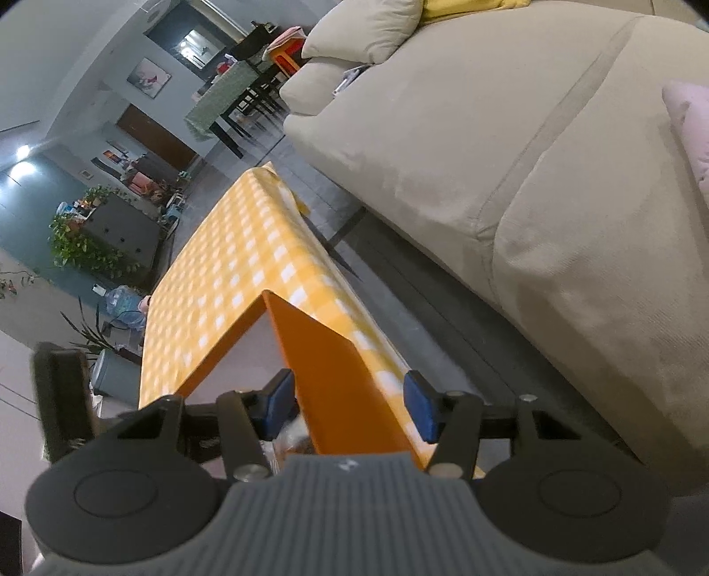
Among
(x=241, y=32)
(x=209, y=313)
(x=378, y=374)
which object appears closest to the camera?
(x=378, y=374)

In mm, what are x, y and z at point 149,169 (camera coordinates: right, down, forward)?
(-3259, -2101, 4415)

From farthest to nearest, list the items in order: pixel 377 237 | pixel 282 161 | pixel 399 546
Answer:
pixel 282 161, pixel 377 237, pixel 399 546

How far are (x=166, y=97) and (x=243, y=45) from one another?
2.250 meters

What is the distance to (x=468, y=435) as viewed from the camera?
0.069 m

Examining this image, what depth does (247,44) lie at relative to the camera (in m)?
2.225

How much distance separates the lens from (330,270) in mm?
484

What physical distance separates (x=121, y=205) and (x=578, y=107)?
414.5 centimetres

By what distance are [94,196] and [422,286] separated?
12.608ft

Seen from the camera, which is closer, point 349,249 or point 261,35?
point 349,249

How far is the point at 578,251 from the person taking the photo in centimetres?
24.0

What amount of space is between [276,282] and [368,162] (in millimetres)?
272

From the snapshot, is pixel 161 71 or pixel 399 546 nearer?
pixel 399 546

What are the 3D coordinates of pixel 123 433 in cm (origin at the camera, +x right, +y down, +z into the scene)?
(-5.5, 3.3, 6.2)

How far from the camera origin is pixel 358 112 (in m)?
0.634

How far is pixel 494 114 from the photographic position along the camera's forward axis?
1.181 feet

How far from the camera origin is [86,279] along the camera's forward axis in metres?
2.213

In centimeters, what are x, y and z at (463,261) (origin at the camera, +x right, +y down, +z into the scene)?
(15.5, -4.9, 42.9)

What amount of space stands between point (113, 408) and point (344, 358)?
188.7 cm

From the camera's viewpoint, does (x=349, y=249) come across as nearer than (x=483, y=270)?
No

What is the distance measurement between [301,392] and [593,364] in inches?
11.01

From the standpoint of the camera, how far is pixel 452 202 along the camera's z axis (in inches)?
15.02

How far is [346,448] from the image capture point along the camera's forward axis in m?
0.171
